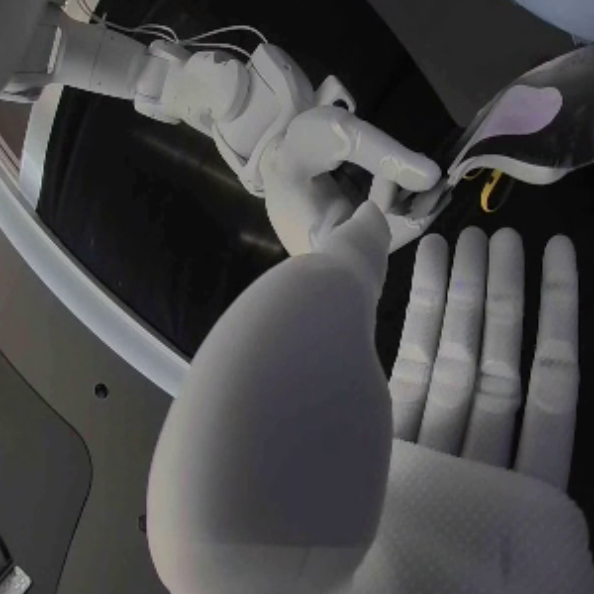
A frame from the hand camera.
The spot at (240,208) or the spot at (222,297): which one is farther away from the camera? Reply in plain English.

As for the spot at (240,208) and the spot at (222,297), the farther away is the spot at (222,297).

